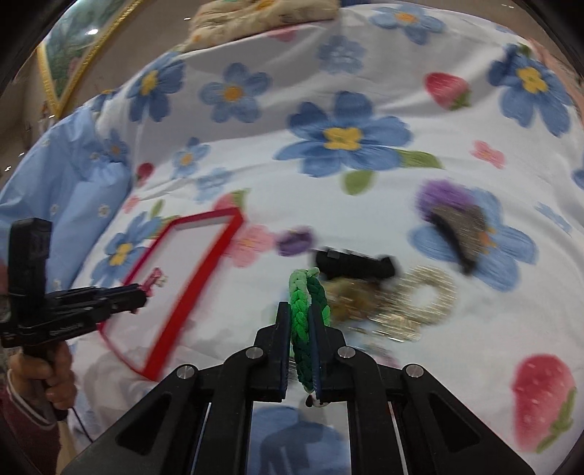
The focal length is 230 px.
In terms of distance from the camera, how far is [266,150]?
47.9 cm

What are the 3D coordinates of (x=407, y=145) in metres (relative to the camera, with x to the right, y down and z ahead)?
(0.216, -0.205, 0.367)

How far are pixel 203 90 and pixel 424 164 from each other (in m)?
0.539

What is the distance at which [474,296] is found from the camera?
6.52 inches

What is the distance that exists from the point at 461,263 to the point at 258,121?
51.0cm

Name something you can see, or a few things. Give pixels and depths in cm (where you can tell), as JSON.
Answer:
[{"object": "box", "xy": [204, 270], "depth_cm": 28.0}, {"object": "black hair tie", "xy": [354, 265]}, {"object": "green braided bracelet", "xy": [301, 314]}]

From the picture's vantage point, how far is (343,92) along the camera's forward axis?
408 mm

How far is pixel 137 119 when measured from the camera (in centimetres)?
49.2

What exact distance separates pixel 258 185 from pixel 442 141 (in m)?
0.379

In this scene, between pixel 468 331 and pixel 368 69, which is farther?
pixel 368 69

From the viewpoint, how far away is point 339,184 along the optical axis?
339 millimetres

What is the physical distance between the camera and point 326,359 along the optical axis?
0.241ft

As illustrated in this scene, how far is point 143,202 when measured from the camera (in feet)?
1.880

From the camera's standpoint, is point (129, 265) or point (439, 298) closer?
point (439, 298)

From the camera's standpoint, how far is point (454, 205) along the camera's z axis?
21.8 centimetres

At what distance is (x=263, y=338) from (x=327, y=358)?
0.092 feet

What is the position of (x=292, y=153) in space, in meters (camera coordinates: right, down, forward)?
(-0.010, -0.207, 0.448)

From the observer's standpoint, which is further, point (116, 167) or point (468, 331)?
point (116, 167)
